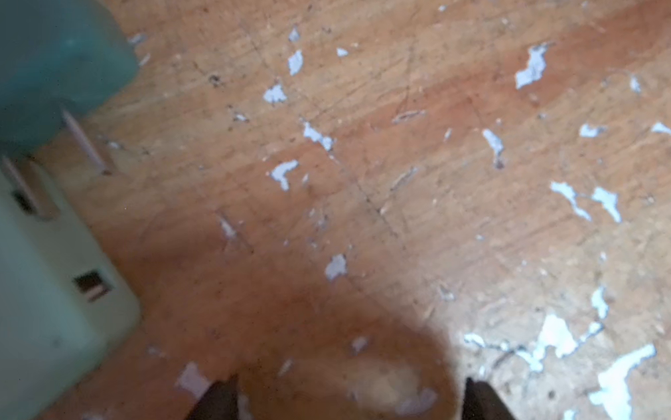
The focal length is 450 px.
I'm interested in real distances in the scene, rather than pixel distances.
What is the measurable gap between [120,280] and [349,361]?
0.05m

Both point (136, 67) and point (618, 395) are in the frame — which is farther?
point (618, 395)

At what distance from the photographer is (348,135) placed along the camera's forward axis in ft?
0.33

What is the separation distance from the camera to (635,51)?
10.5 cm

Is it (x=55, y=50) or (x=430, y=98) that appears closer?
(x=55, y=50)

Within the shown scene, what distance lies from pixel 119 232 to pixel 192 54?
0.128ft

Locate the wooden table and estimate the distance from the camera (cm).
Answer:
[527, 38], 10.2 cm

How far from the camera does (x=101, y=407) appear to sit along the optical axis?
99 millimetres

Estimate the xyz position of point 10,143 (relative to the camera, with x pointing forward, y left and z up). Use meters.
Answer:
(0.083, 0.060, 0.012)

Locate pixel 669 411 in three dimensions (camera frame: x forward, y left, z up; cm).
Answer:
(11.1, -8.0, -4.4)

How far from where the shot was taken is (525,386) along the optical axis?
0.11 meters

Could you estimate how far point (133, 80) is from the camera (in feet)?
0.31

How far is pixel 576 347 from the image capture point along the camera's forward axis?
0.355 feet

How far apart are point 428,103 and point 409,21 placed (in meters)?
0.02

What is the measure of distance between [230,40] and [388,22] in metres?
0.04

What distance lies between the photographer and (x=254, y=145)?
0.10 meters

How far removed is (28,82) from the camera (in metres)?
0.07
